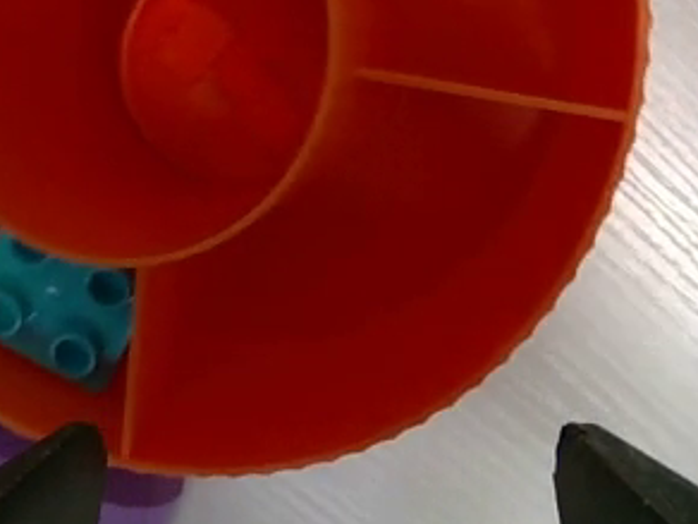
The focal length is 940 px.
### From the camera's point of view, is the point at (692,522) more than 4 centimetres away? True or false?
True

